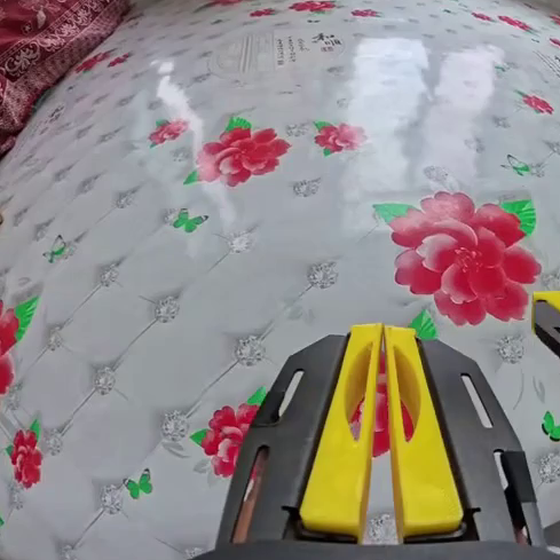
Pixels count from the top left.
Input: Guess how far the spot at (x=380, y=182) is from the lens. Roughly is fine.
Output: About 47 centimeters
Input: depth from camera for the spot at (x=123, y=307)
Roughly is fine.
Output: About 46 centimeters
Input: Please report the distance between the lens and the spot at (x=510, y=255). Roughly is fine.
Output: About 37 centimeters
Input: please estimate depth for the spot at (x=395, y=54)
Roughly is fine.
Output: About 69 centimeters
